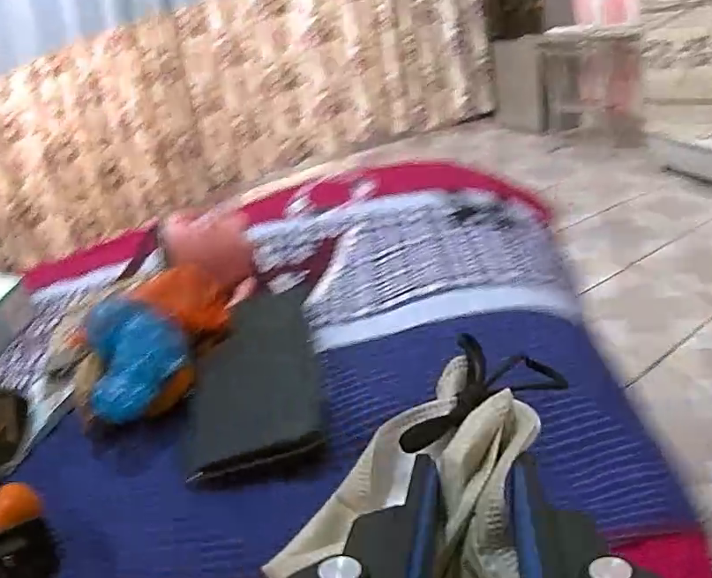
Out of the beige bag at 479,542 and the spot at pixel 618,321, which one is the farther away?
the spot at pixel 618,321
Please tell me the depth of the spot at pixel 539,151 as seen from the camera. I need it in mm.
around 2317 millimetres
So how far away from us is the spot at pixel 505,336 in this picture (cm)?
around 30.4 centimetres
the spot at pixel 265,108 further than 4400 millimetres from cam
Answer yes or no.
no
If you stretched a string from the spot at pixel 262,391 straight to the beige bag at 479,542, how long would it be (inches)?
around 8.2 inches
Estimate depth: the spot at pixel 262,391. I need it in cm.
around 29.5 centimetres
